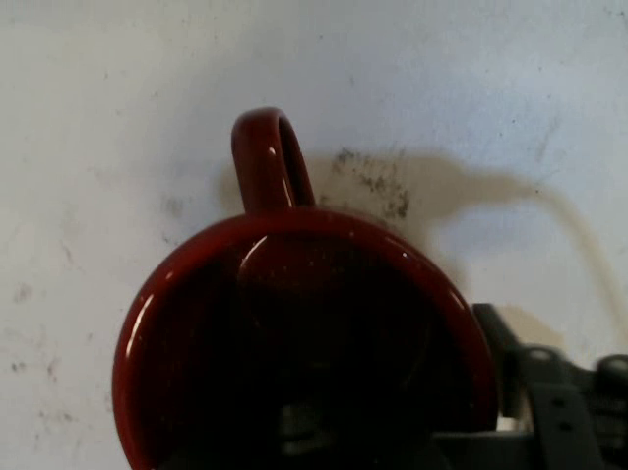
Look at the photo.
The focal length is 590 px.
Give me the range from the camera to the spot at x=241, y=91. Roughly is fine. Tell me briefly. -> Roughly 23 cm.
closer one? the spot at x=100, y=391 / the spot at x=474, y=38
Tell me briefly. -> the spot at x=474, y=38
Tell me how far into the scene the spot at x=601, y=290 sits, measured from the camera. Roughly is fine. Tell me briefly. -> The spot at x=601, y=290 sits about 22 cm away.
